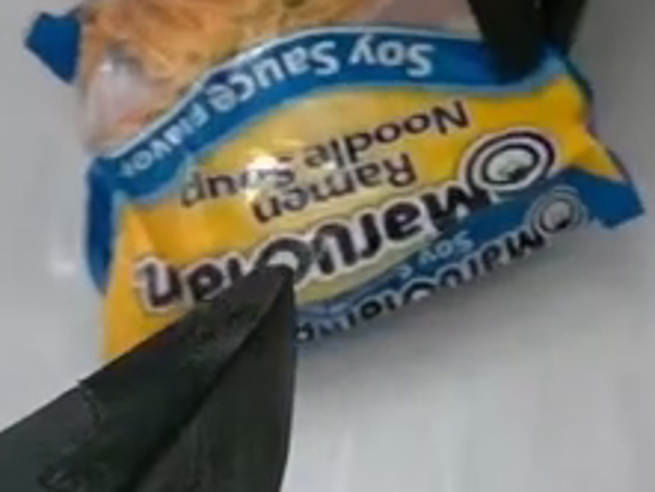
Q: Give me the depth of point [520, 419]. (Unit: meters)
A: I'd estimate 0.215 m.
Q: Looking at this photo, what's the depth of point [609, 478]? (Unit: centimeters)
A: 20.5 cm or so.
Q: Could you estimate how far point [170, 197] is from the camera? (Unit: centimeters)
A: Somewhere near 22.2 cm.
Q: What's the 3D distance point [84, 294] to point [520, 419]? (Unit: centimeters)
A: 11.3 cm or so.
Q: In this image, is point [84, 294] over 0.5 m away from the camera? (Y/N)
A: N
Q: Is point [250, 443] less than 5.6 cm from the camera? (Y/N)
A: N
